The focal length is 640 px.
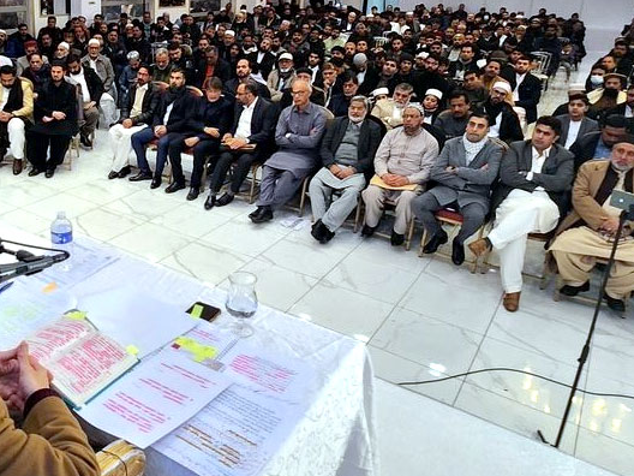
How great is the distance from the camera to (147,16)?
11.6m

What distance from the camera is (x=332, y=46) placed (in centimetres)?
1171

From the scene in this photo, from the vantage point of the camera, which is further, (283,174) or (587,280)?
(283,174)

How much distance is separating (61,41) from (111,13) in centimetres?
336

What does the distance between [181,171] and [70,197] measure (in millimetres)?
1074

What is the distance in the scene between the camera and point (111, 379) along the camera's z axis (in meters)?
1.54

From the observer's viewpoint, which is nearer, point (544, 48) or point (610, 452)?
point (610, 452)

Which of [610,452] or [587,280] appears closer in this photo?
[610,452]

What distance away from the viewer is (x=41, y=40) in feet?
28.9

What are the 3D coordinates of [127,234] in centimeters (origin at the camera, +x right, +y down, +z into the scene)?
(-149, -2, 484)

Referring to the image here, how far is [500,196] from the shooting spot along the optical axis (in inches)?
191

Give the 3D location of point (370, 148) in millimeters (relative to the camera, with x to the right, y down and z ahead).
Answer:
(425, -739, 5332)

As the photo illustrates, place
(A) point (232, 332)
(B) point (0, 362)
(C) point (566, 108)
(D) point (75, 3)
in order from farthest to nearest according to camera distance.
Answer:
(D) point (75, 3) → (C) point (566, 108) → (A) point (232, 332) → (B) point (0, 362)

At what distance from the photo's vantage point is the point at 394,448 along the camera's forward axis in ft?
8.76

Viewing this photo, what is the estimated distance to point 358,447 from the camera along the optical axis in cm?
190

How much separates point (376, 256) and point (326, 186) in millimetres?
740

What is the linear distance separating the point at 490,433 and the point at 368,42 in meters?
8.94

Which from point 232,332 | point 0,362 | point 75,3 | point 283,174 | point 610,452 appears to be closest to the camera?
point 0,362

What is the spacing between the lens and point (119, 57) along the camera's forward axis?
351 inches

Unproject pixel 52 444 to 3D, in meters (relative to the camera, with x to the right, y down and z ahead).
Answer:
(-0.51, 0.40, 1.18)

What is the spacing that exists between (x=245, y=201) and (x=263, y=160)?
1.38 feet

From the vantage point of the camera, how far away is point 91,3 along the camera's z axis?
33.6 feet

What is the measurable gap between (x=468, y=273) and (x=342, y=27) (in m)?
11.3
